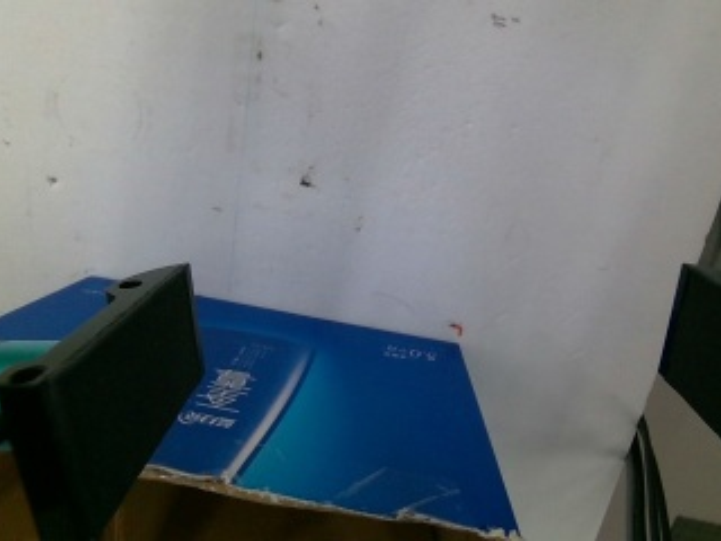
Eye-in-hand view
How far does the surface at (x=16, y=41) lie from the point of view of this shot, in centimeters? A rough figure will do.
29 cm
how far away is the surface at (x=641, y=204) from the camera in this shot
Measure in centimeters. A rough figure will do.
30 cm
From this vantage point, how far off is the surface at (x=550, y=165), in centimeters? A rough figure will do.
29 cm
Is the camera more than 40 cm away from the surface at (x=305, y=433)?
no
